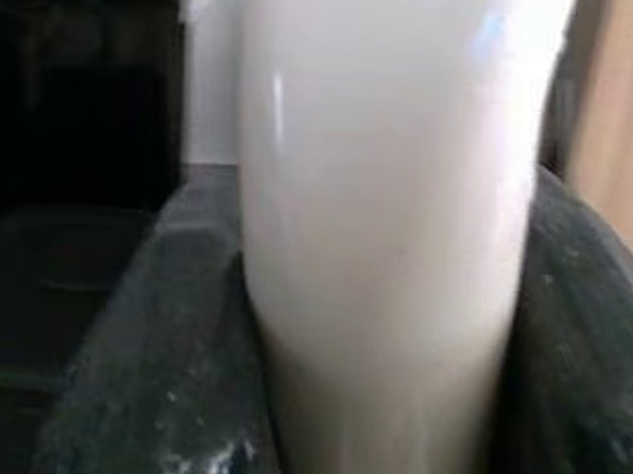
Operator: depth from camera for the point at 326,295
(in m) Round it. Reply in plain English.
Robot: From the lens, the point at 326,295 is about 0.06 m away.
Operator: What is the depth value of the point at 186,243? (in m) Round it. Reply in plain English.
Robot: The estimated depth of the point at 186,243 from the camera is 0.06 m.
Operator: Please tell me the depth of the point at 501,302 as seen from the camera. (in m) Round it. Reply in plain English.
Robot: Looking through the camera, the point at 501,302 is about 0.06 m away.
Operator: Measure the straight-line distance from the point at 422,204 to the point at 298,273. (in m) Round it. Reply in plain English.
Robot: The distance separating the point at 422,204 and the point at 298,273 is roughly 0.01 m.
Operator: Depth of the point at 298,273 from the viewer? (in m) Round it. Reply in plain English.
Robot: Along the camera's viewing axis, the point at 298,273 is 0.06 m out.
